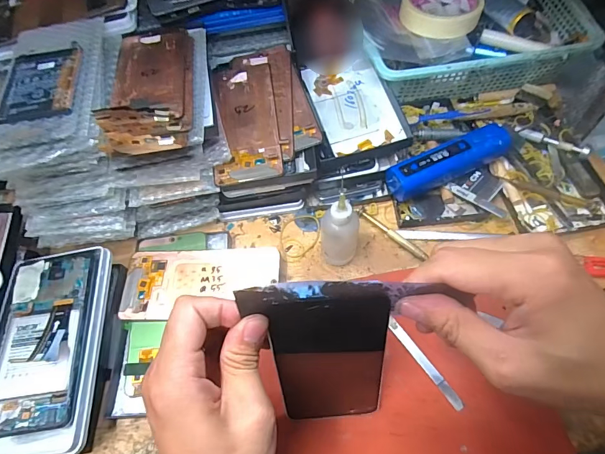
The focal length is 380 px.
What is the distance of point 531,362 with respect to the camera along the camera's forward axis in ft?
0.600

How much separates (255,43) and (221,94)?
96 millimetres

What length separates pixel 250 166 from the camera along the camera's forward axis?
37.6 centimetres

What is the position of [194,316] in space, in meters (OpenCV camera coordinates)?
(-0.061, 0.050, 0.211)

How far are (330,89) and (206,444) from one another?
1.295ft

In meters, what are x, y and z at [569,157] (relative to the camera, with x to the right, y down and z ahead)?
(0.297, -0.077, 0.422)

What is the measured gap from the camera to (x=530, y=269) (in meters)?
0.177

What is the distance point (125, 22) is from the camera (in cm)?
40.0

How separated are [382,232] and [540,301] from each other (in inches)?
9.49

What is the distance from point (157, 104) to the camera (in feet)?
1.111

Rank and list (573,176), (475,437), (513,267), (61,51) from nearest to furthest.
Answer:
(513,267)
(475,437)
(61,51)
(573,176)

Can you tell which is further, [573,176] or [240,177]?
[573,176]

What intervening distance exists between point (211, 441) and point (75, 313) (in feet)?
0.758

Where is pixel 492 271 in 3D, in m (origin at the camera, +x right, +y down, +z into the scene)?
(0.094, 0.022, 0.186)

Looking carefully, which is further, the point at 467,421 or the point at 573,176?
the point at 573,176

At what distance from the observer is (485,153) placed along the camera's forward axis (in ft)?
1.313

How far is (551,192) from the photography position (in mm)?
402

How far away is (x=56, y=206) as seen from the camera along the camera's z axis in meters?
0.362

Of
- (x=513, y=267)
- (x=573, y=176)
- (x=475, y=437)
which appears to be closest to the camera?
(x=513, y=267)

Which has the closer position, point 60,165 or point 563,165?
point 60,165

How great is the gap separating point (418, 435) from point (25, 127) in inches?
16.41

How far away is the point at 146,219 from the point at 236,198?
0.325 ft

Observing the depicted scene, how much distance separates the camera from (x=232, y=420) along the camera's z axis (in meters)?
0.203
